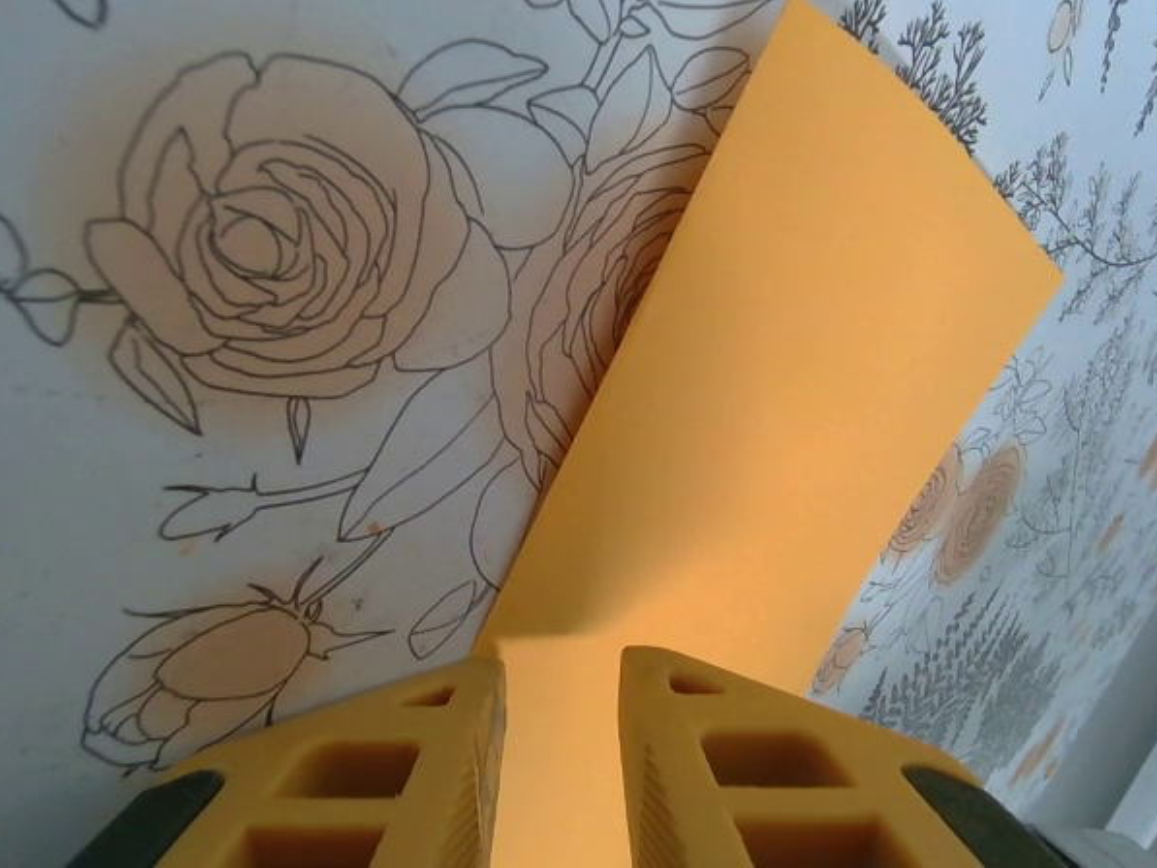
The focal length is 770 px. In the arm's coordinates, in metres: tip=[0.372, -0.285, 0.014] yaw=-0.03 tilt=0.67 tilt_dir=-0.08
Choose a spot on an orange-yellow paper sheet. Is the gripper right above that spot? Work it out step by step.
Orange-yellow paper sheet: pixel (849, 285)
Going straight down, the gripper lands at: (538, 668)
Error right in the image ≈ 0.054 m
Error up in the image ≈ 0.039 m
Image right, in the arm's axes = (cos(yaw), sin(yaw)) = (cos(-0.03), sin(-0.03)) = (1.000, -0.030)
Image up, in the arm's axes = (-sin(yaw), cos(yaw)) = (0.030, 1.000)
Move = error right × image right + error up × image up = 0.054 × (1.000, -0.030) + 0.039 × (0.030, 1.000) = (0.055, 0.037) m
Goal = tip + move = (0.372, -0.285) + (0.055, 0.037) = (0.427, -0.248) m
Distance to move = √(0.055² + 0.037²) = 0.066 m
Lined up (within 0.02 m)? 0.066 ≥ 0.02, so no
